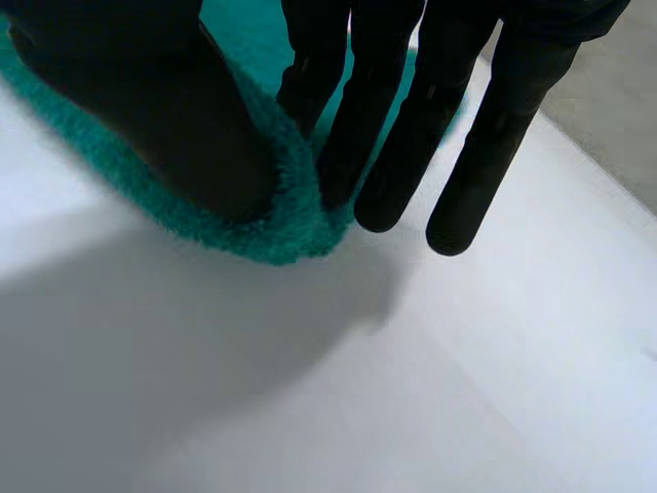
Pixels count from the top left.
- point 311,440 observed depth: 0.117m
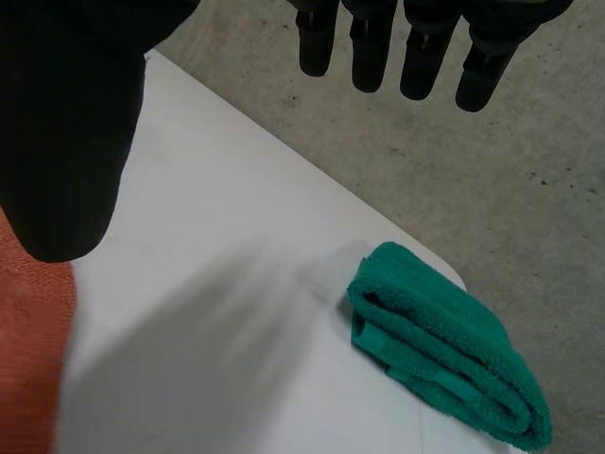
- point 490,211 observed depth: 0.653m
